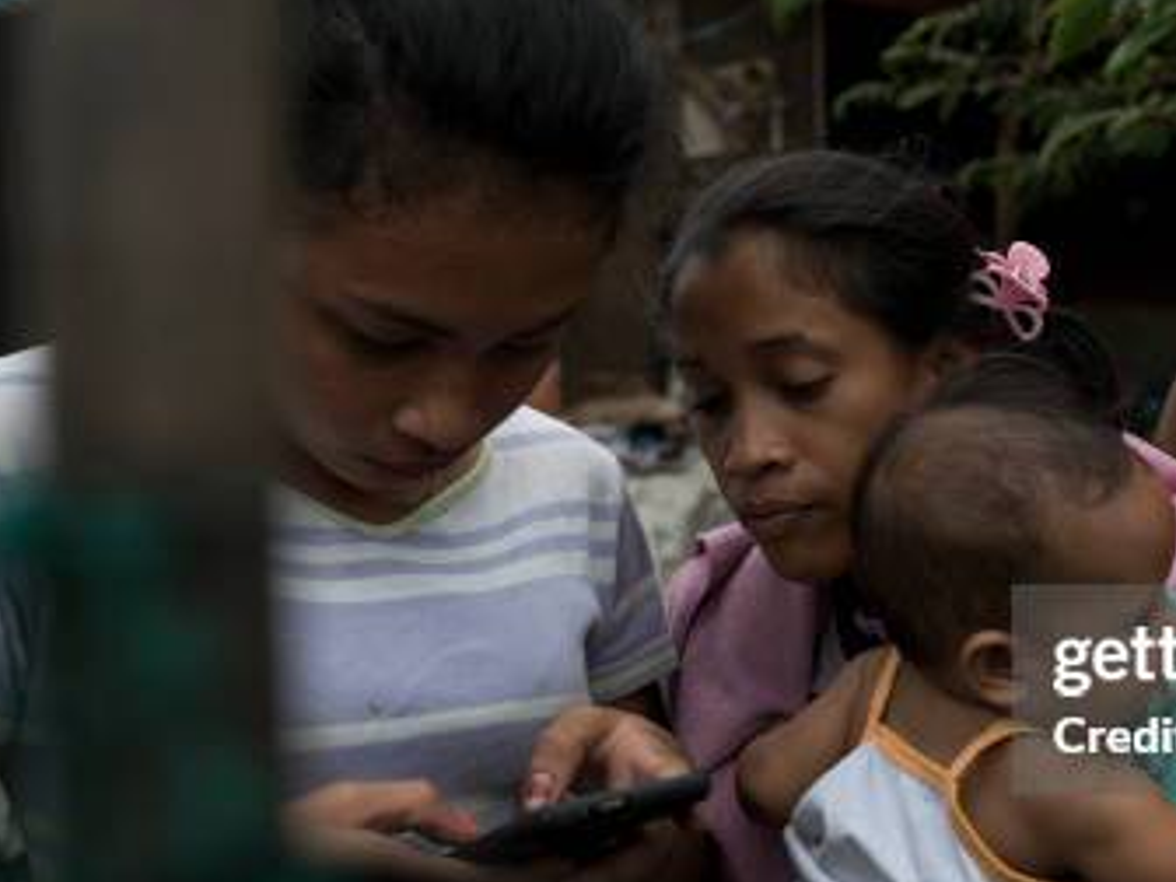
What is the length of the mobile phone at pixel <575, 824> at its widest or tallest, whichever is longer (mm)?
Around 122 mm.
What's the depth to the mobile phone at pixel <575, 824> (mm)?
Around 859 mm.
